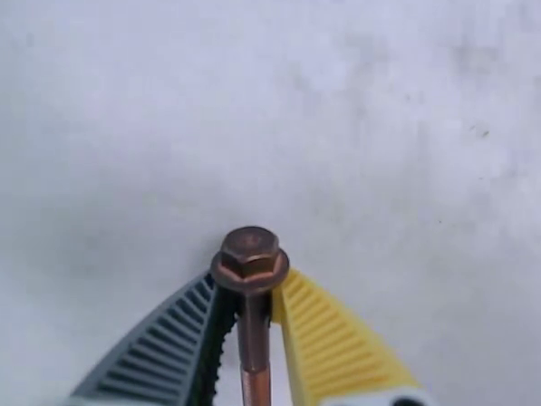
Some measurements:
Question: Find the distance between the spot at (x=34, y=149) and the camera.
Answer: ~0.13 meters

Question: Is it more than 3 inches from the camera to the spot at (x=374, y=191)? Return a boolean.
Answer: true

